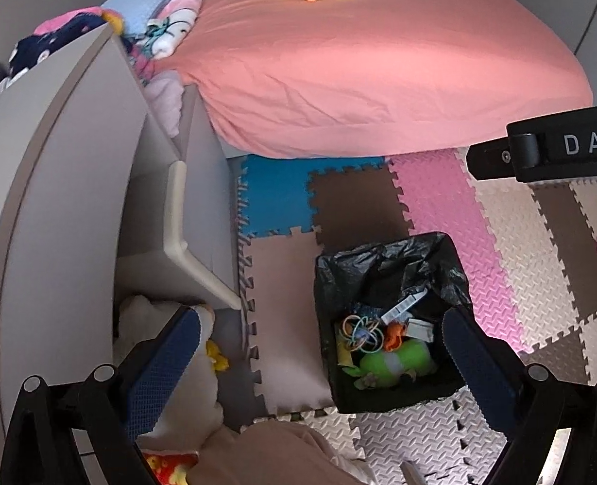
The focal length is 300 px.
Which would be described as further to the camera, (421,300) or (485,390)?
(421,300)

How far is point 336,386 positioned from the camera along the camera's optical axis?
0.56m

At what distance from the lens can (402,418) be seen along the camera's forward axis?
2.181 ft

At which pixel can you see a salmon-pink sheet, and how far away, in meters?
(369, 68), 0.677 meters

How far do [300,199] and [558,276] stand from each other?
0.96 m

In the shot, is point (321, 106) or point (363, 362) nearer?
point (363, 362)

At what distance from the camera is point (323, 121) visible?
81.5 centimetres

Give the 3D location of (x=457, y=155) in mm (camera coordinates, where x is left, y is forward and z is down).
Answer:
(-597, 990, -328)

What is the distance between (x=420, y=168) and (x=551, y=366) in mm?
831

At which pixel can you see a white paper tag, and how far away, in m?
[401, 306], 0.651 m

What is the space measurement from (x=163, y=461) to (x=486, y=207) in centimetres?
119.3

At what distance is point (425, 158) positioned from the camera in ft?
3.27

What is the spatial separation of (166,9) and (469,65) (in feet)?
3.14

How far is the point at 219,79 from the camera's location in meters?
0.67

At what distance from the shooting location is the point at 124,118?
1.109ft

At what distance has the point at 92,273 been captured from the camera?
0.837 feet

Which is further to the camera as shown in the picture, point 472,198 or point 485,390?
point 472,198

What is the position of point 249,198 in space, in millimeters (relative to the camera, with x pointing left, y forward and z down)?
(166, 1005, -150)

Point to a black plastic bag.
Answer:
[346, 384]

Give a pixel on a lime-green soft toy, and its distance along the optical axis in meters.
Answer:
(394, 360), 0.666 meters

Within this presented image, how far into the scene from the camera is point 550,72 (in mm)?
628
